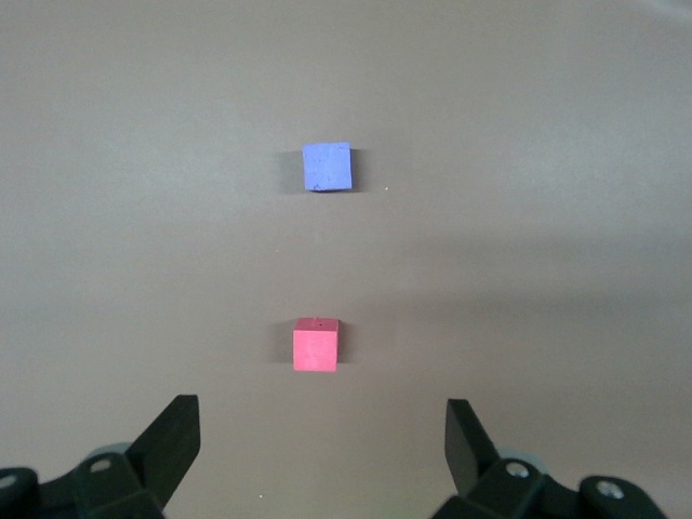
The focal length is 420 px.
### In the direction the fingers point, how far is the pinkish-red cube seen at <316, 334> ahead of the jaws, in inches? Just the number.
16.2

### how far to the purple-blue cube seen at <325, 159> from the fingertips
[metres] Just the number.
0.429

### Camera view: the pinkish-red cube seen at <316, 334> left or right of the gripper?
left

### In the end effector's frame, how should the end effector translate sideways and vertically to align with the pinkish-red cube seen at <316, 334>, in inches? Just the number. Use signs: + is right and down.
[-1.4, 2.8]

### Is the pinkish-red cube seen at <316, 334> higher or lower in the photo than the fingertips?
higher

